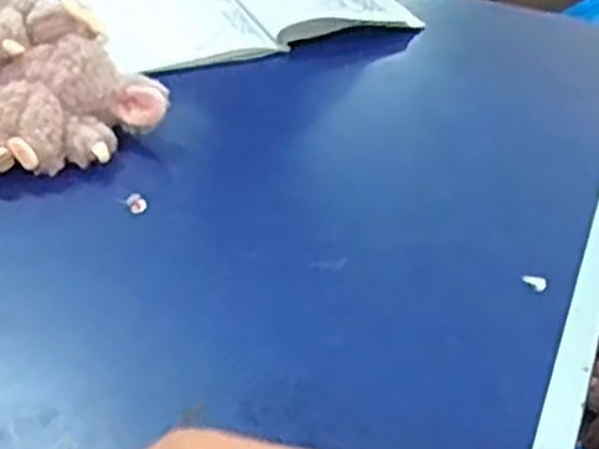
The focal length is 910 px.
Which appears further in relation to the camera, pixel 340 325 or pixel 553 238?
pixel 553 238

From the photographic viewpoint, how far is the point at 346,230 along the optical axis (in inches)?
22.23

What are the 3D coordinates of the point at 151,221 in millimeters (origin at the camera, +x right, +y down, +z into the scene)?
(-92, -2, 575)

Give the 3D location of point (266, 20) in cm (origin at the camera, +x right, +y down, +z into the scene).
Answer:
(-2.7, -16.8, 76.2)

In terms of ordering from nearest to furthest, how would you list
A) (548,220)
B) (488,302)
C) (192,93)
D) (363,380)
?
(363,380), (488,302), (548,220), (192,93)

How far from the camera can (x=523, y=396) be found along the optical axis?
470 millimetres

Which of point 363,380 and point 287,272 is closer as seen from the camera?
point 363,380

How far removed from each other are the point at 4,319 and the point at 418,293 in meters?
0.231

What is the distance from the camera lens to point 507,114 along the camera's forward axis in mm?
669

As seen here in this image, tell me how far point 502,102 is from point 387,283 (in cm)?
22.7

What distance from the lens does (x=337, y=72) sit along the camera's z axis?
0.722 metres

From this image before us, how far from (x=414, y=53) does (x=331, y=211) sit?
0.706 feet

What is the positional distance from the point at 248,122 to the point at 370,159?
0.304 feet

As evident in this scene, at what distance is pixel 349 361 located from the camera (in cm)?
47.3

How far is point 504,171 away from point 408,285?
131mm

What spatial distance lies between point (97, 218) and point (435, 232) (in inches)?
8.29

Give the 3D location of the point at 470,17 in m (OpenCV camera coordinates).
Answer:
(0.147, -0.176, 0.786)

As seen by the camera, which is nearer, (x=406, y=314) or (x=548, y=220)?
(x=406, y=314)

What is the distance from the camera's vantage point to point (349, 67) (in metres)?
0.729

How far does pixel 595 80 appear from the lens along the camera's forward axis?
2.399 ft

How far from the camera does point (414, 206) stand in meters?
0.582

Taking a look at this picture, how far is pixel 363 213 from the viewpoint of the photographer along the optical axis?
1.893ft

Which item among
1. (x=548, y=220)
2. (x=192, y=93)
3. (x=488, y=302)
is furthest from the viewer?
(x=192, y=93)
